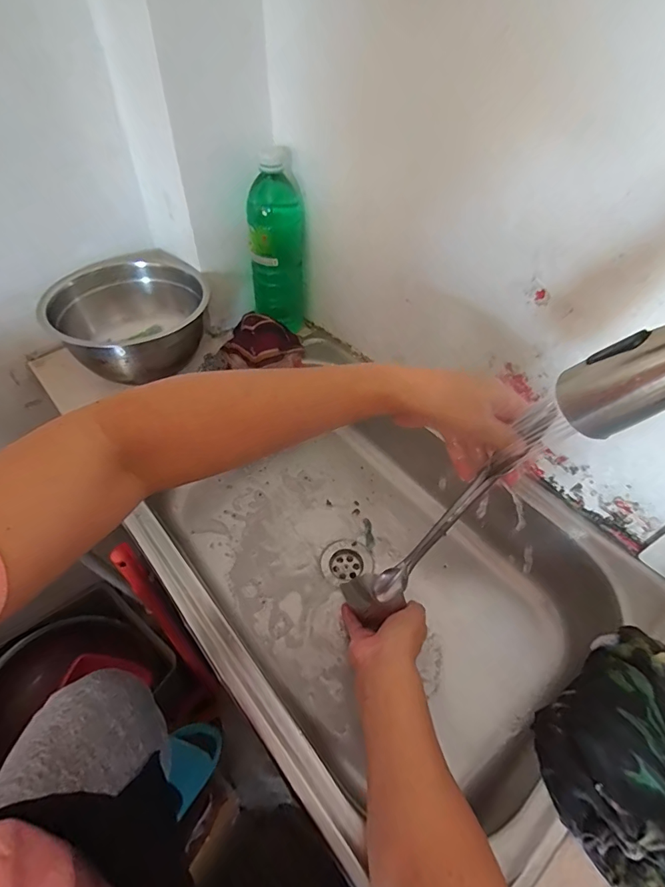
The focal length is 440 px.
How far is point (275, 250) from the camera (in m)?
0.620
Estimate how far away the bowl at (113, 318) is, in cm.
63.3
